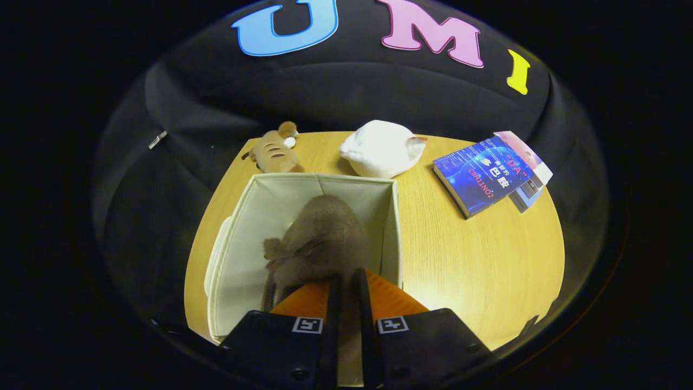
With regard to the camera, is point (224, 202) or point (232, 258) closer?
point (232, 258)

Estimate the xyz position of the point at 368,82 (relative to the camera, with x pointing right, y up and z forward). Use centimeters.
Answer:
(5.4, 41.6, 41.8)

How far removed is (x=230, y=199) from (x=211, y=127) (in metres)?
0.444

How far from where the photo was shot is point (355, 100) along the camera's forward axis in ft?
1.586

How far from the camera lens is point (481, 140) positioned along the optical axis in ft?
1.875

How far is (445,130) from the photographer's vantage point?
0.560 metres

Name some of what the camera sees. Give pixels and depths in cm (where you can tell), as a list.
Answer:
- table (476, 254): 29.1 cm
- brown shoe (325, 238)
- open storage box (243, 216): 20.2 cm

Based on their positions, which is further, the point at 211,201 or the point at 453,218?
the point at 211,201

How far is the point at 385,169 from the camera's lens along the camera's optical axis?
33.9 cm

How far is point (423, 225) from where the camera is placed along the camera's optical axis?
345 mm

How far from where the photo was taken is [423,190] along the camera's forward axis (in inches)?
15.58

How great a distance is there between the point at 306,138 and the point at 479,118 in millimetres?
668

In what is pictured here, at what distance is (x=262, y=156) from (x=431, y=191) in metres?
0.441

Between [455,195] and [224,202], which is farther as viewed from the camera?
[224,202]

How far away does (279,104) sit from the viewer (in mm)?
495

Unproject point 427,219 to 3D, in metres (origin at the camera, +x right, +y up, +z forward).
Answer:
(0.164, -0.041, 0.353)

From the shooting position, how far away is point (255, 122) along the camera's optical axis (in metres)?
0.569

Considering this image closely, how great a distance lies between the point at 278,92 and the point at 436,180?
1.899 ft
